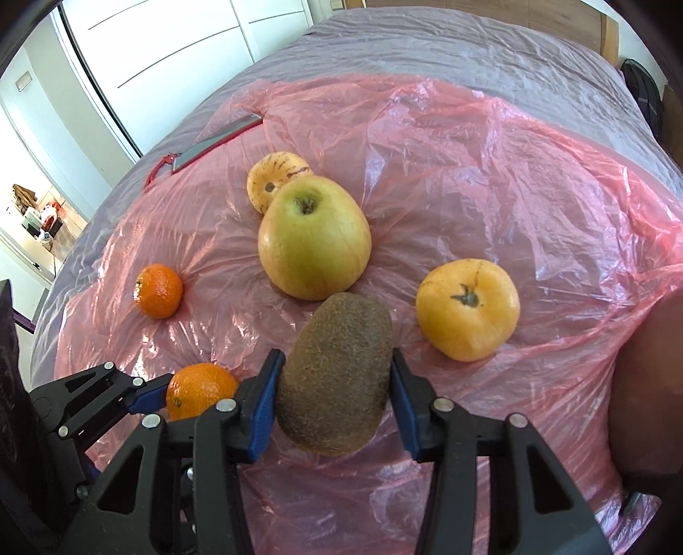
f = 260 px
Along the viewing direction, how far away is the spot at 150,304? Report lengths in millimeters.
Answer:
169
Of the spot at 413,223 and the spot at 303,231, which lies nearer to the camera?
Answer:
spot at 303,231
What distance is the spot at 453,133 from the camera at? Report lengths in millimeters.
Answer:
183
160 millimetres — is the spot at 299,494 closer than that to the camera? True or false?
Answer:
true
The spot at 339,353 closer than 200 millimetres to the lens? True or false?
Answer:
true
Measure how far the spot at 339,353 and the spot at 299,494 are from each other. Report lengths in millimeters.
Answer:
80
